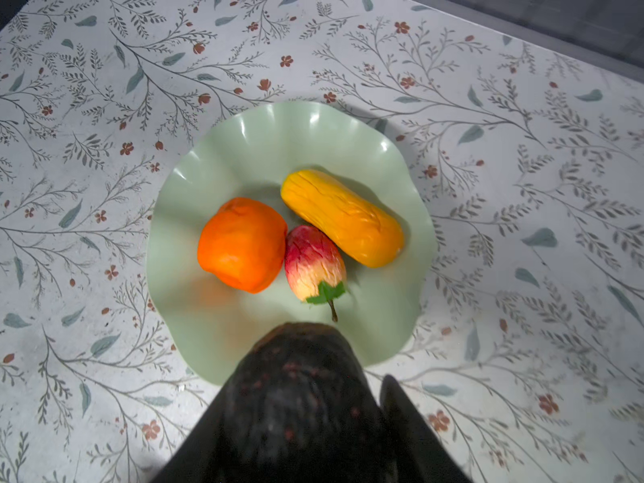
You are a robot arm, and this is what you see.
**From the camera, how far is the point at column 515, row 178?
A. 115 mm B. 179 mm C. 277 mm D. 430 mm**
C.

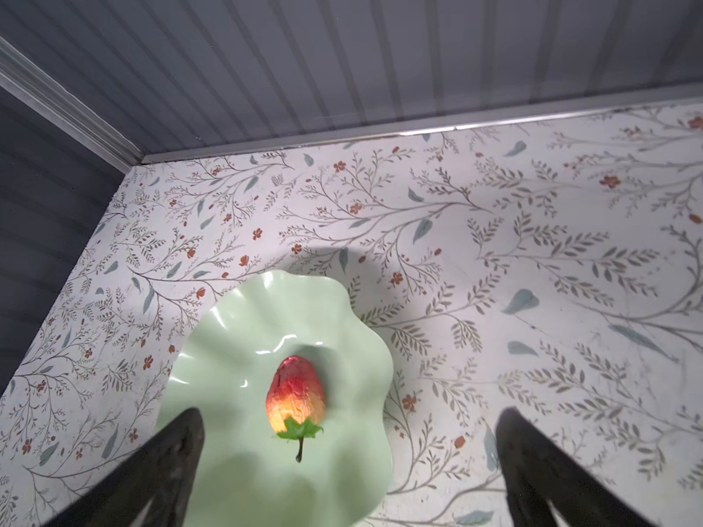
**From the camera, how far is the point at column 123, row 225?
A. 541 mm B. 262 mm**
A.

